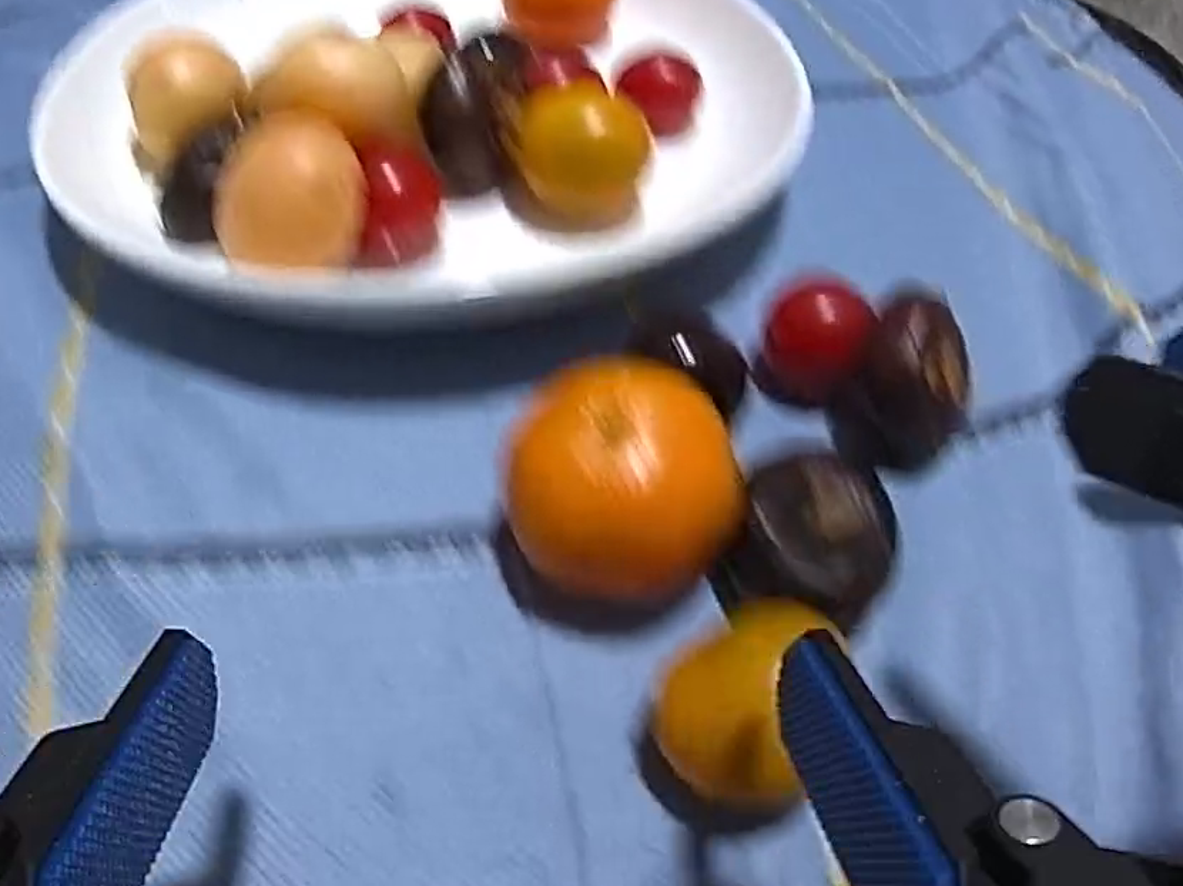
Between the large orange near (622, 466) and the red tomato near (820, 325), which is wider in real life?
large orange
Relative to the red tomato near (820, 325), is the large orange near (622, 466) on the left or the right in the image?
left
Relative to the photo, should the large orange near (622, 466) be pushed down or up so it arrives at the red tomato near (820, 325)?
up
